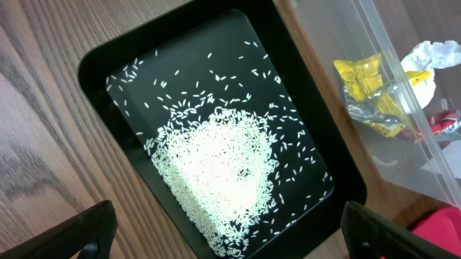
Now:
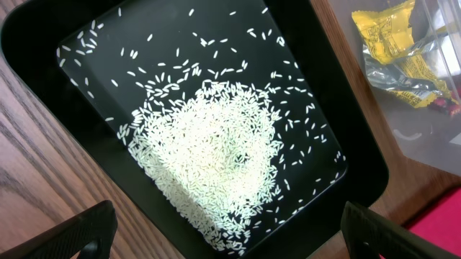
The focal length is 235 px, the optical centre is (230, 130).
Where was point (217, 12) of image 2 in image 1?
[229, 56]
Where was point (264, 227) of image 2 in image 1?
[261, 237]
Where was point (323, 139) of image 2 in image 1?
[312, 161]
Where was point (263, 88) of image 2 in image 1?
[263, 116]
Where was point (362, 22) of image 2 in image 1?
[342, 68]
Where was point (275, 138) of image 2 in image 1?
[272, 157]
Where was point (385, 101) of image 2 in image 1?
[364, 132]
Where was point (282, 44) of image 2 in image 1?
[279, 82]
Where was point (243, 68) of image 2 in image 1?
[248, 99]
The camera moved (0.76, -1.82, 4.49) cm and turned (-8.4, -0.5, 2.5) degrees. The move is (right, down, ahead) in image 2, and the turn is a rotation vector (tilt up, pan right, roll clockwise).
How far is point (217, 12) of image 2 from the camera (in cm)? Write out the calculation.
In image 1: (229, 56)
Lens distortion: small
Without the rotation = (229, 56) rotated by (8.4, 0.5, -2.5) degrees = (227, 16)
Disparity in x = 227 − 217 = 10 px
Pixels from centre = 227 − 230 = -3 px
Depth = (focal length × move right − pixels from centre × move ahead) ÷ disparity = (235 × 0.76 − (-3) × 4.49) ÷ 10 = (178.6 − (-13.47)) ÷ 10 = 192.07 ÷ 10 = 19.2 cm
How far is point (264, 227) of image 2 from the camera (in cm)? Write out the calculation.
In image 1: (261, 237)
Lens distortion: small
Without the rotation = (261, 237) rotated by (8.4, 0.5, -2.5) degrees = (265, 196)
Disparity in y = 196 − 227 = -31 px
Pixels from centre = 196 − 130 = 66 px
Depth = (focal length × move down − pixels from centre × move ahead) ÷ disparity = (235 × (-1.82) − 66 × 4.49) ÷ (-31) = (-427.7 − 296.34) ÷ (-31) = -724.04 ÷ (-31) = 23.4 cm
